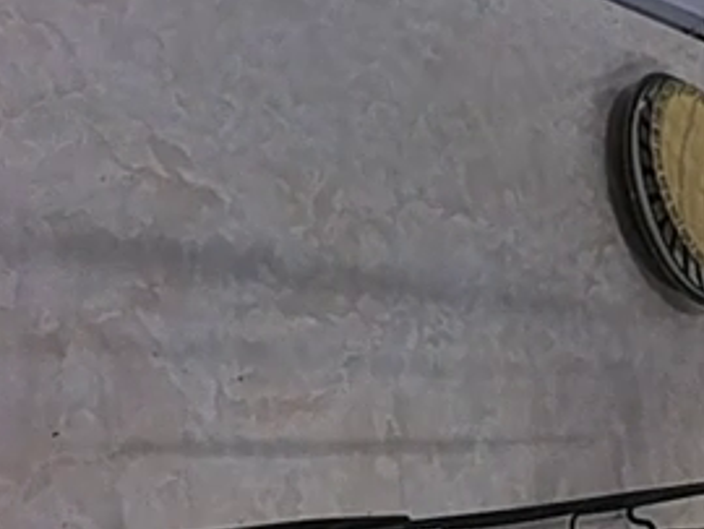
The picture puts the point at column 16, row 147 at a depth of 15.6 inches.
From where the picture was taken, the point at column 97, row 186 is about 16.6 inches away.
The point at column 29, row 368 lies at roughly 15.1 inches from the camera.
